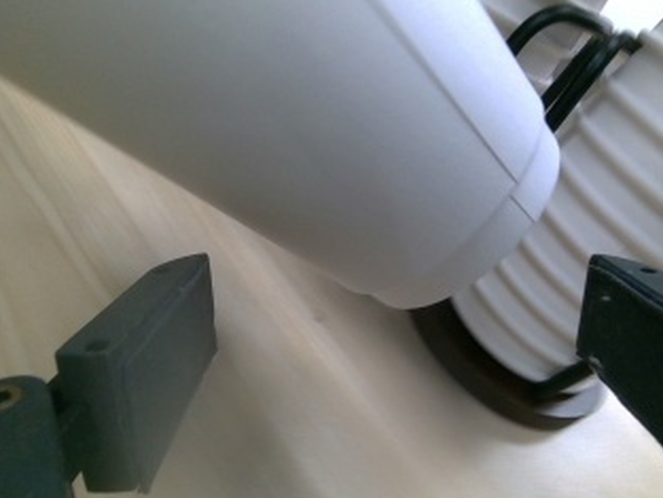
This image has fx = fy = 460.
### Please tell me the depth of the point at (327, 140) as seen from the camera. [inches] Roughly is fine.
3in

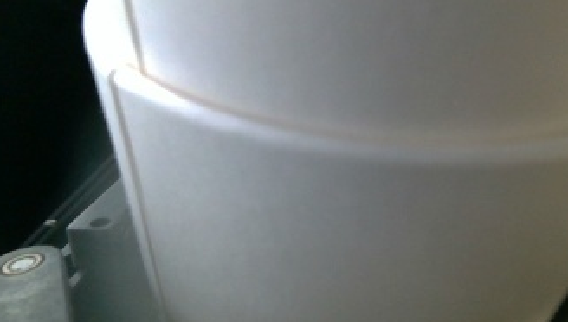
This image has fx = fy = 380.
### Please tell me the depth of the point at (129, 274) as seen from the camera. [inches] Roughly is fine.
3in

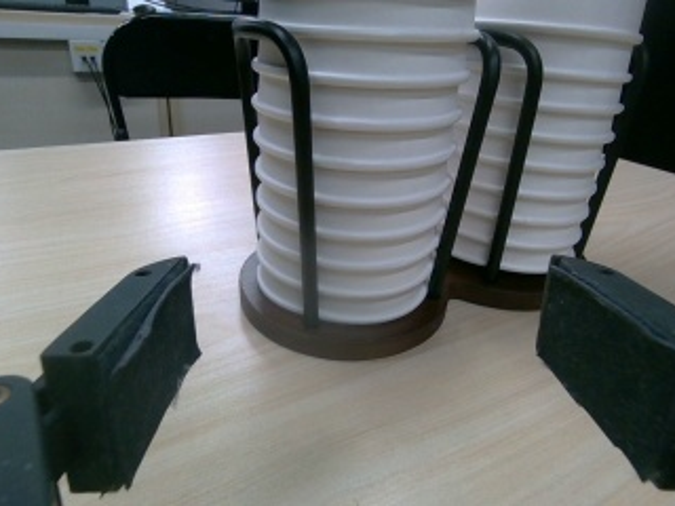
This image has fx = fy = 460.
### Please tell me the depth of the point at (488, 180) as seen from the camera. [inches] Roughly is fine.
9in

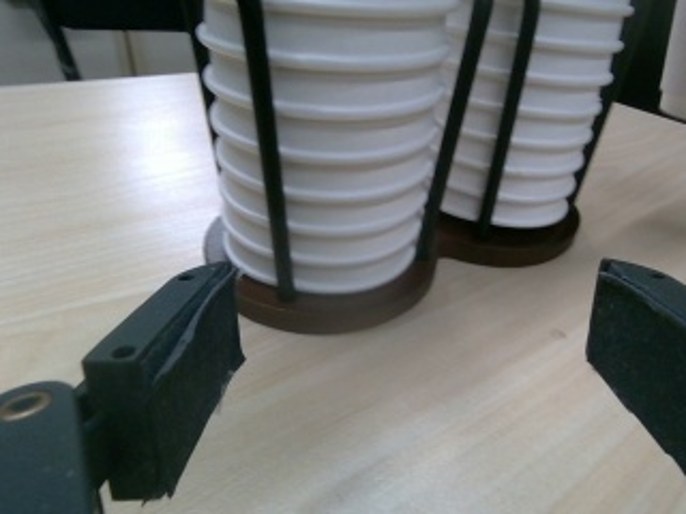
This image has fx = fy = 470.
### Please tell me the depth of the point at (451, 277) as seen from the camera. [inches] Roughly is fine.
9in

